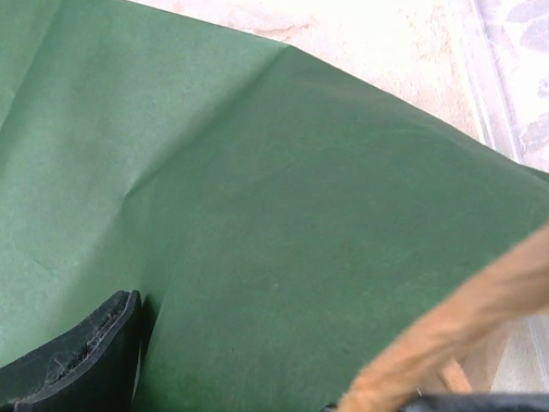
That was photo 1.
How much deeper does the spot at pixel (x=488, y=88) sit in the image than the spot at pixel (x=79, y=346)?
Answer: Around 17.0 cm.
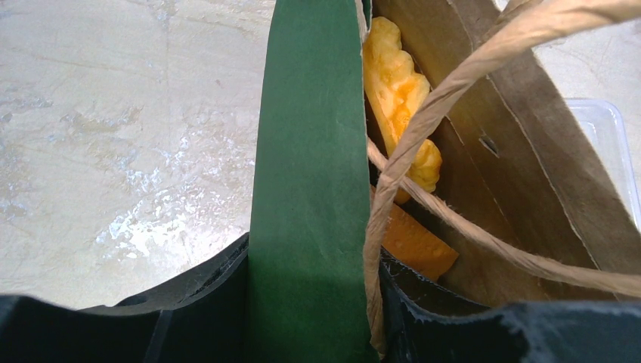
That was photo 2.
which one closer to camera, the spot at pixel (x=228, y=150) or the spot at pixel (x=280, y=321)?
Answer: The spot at pixel (x=280, y=321).
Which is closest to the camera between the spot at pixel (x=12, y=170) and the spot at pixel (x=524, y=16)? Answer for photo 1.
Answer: The spot at pixel (x=12, y=170).
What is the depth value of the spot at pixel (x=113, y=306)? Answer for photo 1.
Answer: Around 12.0 cm.
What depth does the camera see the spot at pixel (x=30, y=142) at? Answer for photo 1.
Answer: Around 20.4 cm.
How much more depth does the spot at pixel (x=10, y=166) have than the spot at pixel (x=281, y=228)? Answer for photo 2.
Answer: Around 18.1 cm.
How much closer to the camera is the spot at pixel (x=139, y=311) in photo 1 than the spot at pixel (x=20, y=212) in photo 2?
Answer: 16.3 cm.
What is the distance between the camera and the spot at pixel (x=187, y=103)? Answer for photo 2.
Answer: Around 32.6 cm.
